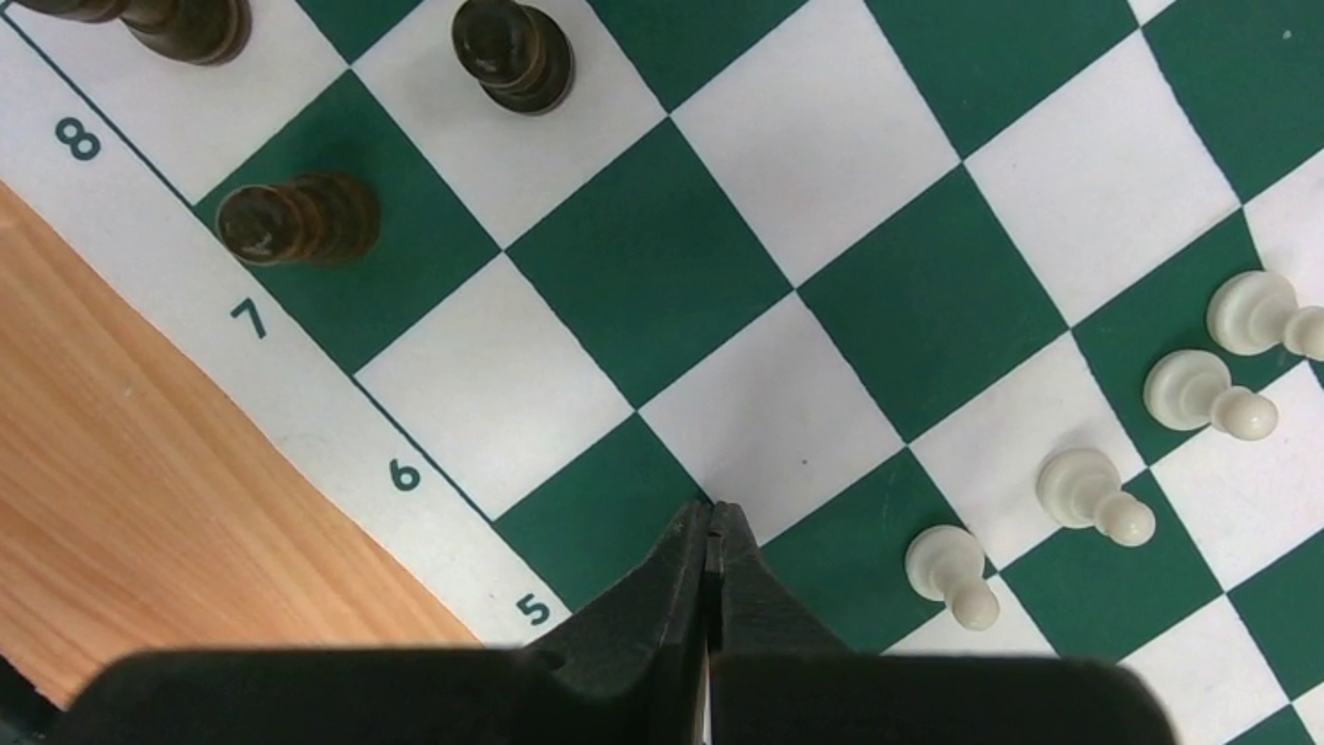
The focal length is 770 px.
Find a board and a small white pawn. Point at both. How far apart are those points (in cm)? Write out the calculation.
Board: pixel (789, 285), depth ≈ 13.8 cm
Small white pawn: pixel (1191, 399), depth ≈ 14.4 cm
Gap in the image plane ≈ 7.9 cm
Depth gap = 14.4 − 13.8 = 0.6 cm
Straight-line distance = √(gap in the image plane² + depth gap²) = √(7.9² + 0.6²) = 7.9 cm
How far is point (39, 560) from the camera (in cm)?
14.4
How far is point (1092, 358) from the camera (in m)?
0.146
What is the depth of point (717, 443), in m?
0.146
